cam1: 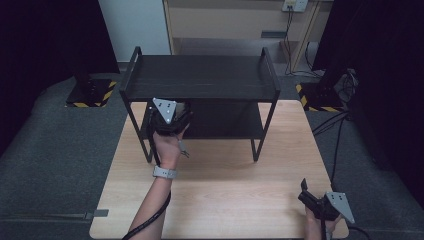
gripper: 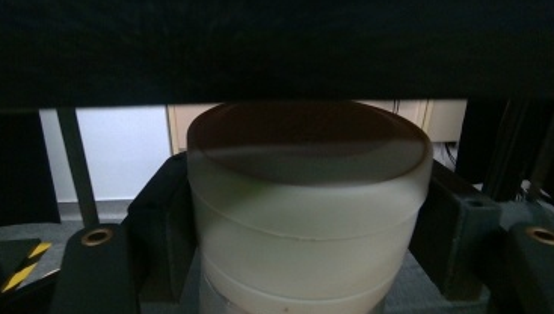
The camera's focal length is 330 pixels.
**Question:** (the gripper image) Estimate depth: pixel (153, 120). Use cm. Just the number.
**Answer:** 135

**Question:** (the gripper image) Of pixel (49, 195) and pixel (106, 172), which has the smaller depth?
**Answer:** pixel (49, 195)

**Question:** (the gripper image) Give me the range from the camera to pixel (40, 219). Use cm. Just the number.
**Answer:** 116

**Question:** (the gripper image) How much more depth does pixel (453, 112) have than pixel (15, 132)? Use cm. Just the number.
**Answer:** 50

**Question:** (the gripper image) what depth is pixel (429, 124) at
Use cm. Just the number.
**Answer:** 155

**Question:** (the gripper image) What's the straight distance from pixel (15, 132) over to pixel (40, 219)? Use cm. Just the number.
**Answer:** 34

